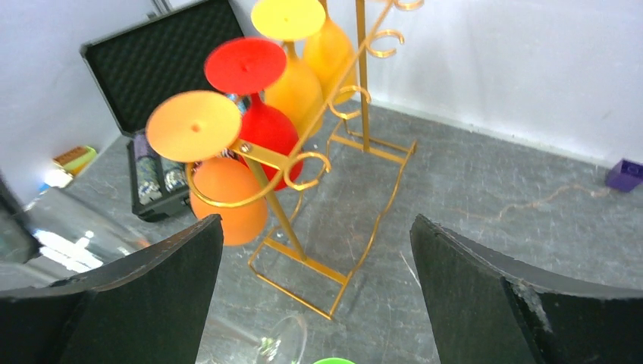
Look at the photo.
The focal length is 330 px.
Q: Estimate the distance from the camera to the rack at pixel 362,92. Report lengths in centimetres. Round it.
A: That's 47 cm.
Q: Let me check the distance from the rack at pixel 362,92 to the spot at pixel 29,192. Report lengths in centimetres. Round it.
A: That's roughly 78 cm.
Q: From the camera, how far is the spot at pixel 578,67, in centimetres? Round it.
A: Estimated at 49 cm.
